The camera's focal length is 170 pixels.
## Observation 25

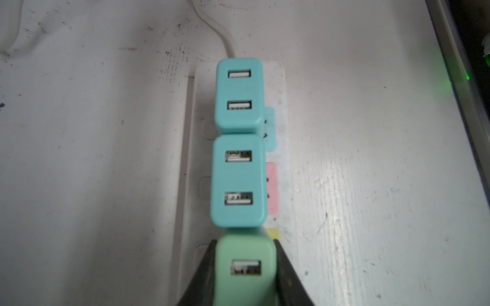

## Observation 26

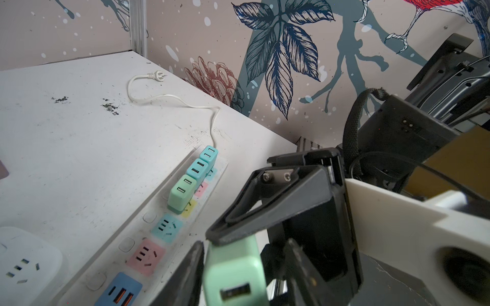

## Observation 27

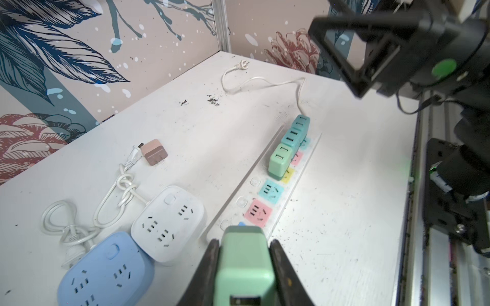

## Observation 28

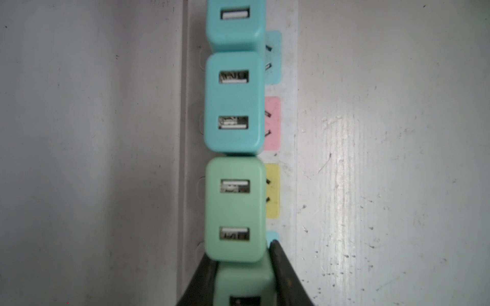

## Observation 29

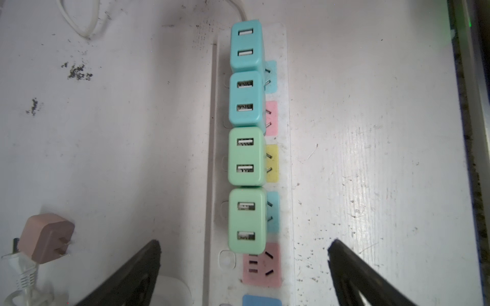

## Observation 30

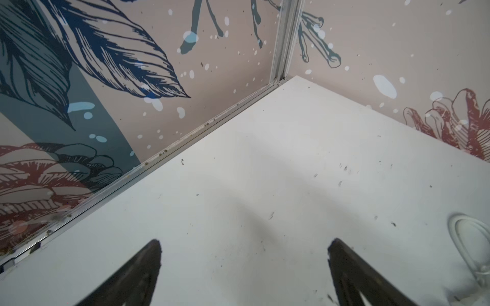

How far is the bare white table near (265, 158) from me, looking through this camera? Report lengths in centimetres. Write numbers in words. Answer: thirty-two centimetres
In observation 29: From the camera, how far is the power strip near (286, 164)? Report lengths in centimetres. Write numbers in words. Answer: sixteen centimetres
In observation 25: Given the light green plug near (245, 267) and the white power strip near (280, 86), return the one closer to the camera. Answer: the light green plug
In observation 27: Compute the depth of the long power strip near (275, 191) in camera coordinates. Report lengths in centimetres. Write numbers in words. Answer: twenty-nine centimetres
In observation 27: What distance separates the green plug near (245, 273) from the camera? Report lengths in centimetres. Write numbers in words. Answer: seven centimetres
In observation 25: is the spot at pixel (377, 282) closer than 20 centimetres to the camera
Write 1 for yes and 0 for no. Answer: 1
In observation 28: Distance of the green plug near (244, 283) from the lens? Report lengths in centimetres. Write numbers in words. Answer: seven centimetres
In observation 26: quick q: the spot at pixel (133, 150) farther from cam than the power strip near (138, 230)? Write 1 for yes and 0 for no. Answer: 1
